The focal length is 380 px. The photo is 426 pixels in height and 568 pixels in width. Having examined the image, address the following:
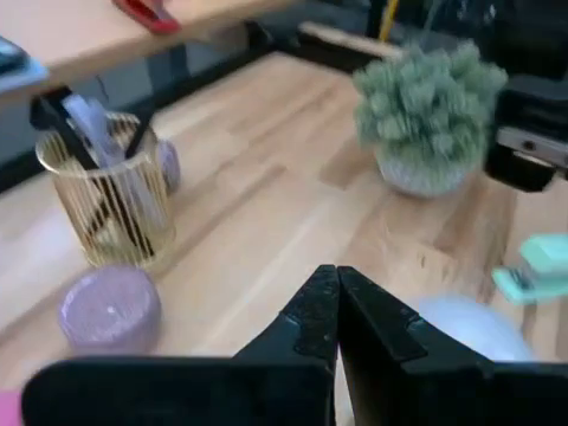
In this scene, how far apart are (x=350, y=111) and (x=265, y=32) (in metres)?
0.24

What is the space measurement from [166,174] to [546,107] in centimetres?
29.1

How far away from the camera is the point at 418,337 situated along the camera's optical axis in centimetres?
6.4

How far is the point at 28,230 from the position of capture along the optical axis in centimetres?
33.2

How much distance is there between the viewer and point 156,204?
12.01 inches

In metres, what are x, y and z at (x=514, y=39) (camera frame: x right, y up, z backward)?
(0.297, 0.224, -0.487)

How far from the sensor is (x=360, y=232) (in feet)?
1.16

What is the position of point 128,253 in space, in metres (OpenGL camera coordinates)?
(-0.123, -0.032, -0.304)

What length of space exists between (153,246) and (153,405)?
0.963ft

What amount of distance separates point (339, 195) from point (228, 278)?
0.15 metres

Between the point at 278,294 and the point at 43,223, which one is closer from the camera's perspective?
the point at 278,294

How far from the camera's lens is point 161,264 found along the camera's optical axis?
31.3 centimetres

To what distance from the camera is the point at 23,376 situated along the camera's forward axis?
0.24 meters

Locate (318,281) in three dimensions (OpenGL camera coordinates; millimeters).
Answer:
(8, -16, -92)

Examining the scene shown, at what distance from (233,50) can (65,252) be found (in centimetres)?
42.8

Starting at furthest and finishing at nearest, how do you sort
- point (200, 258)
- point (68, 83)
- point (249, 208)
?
point (68, 83) > point (249, 208) > point (200, 258)

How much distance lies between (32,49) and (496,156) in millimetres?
496

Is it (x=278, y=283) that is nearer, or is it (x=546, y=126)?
(x=546, y=126)

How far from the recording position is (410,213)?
0.38m

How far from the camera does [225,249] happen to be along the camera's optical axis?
0.33 meters

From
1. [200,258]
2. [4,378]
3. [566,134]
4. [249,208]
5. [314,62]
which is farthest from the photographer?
[314,62]

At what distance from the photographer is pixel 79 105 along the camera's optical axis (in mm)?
255
